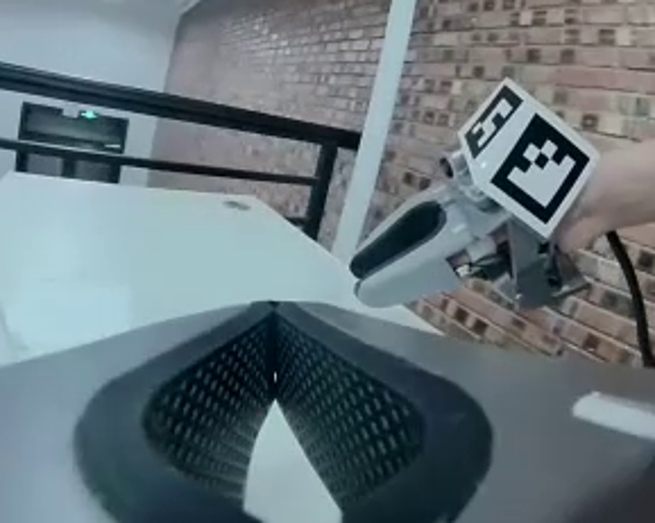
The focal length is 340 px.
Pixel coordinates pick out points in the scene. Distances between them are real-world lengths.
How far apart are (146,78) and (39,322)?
18.508 ft

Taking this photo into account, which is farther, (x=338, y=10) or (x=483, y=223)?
(x=338, y=10)

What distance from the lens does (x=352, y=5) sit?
139.7 centimetres

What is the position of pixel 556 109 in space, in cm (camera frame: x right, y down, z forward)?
(67.1, -37.7, 84.0)

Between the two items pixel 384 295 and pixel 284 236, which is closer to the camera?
pixel 384 295

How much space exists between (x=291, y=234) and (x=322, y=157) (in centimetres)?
74.3

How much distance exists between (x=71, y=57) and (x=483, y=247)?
5847 mm

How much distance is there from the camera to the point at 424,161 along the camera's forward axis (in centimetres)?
121.7

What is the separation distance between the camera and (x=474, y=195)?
0.24 m

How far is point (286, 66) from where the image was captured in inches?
74.67

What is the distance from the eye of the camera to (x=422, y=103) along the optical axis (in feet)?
3.87

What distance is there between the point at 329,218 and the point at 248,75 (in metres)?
1.51

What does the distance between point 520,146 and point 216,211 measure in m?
0.64

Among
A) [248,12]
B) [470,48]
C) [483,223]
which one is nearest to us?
[483,223]

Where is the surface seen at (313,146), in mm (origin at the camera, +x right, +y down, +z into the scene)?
(-65, -613, 1772)

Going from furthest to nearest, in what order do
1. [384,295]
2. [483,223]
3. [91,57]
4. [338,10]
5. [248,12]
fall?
1. [91,57]
2. [248,12]
3. [338,10]
4. [384,295]
5. [483,223]

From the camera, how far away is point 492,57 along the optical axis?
944mm

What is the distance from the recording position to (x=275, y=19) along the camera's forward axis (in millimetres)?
1979

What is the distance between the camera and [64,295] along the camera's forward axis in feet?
1.06

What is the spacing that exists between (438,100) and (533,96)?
1.151ft

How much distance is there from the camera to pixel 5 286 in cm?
29.0

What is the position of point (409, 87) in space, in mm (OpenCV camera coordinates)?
(342, -660, 1218)
